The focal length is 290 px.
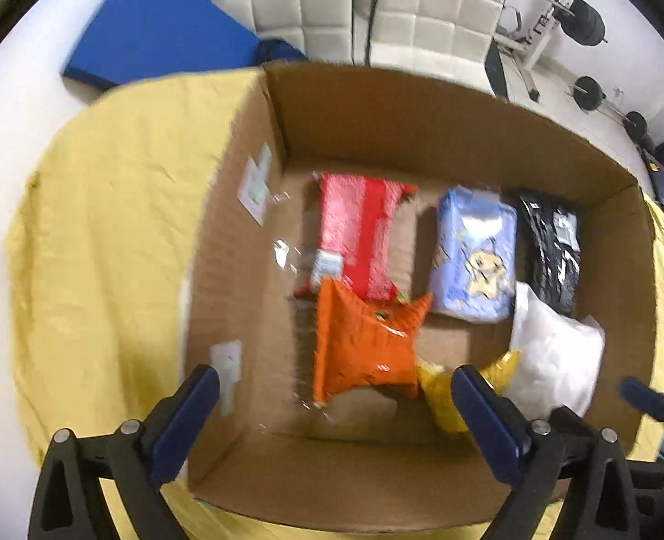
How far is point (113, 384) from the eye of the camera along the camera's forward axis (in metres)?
0.220

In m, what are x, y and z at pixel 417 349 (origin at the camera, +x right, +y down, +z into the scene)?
(0.077, 0.070, 0.238)

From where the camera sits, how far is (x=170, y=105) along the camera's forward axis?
0.290 metres

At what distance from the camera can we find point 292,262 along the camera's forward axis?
25.0 centimetres

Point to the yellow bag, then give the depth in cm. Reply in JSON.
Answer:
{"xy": [443, 386], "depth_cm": 19.7}

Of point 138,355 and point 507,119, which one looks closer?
point 507,119

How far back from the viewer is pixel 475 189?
0.892ft

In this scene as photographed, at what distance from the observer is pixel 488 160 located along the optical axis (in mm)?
233

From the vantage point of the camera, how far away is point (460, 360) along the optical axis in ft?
0.773

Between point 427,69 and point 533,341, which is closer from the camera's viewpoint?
point 533,341

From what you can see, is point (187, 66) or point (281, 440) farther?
point (187, 66)

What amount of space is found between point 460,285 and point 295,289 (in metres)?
0.141

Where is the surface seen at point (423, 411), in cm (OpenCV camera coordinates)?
(8.3, 12.7, 22.4)

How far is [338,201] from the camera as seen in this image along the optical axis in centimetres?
22.3

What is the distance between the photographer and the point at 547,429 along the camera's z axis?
5.7 cm

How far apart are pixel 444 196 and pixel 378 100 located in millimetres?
100

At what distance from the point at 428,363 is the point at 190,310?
0.650ft

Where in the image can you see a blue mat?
[155, 28]

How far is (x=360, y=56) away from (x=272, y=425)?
953 millimetres

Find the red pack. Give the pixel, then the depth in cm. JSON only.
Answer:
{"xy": [358, 231], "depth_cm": 21.9}
